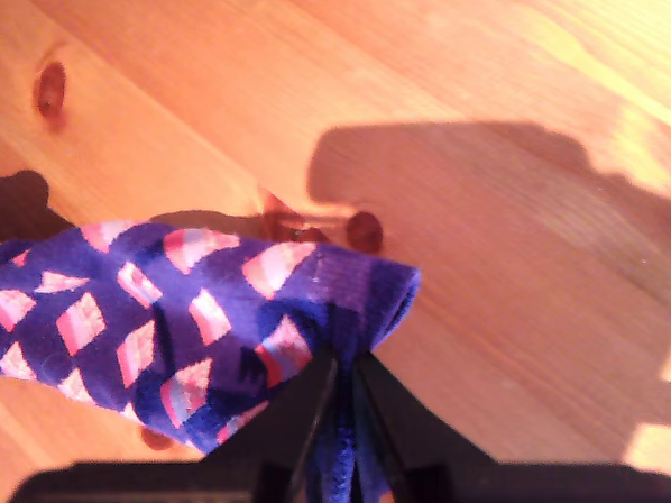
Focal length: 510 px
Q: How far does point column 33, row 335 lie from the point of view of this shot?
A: The depth is 19.4cm.
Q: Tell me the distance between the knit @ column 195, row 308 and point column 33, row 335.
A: It comes to 7.2cm.
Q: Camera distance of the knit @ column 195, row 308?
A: Looks like 17.2cm.
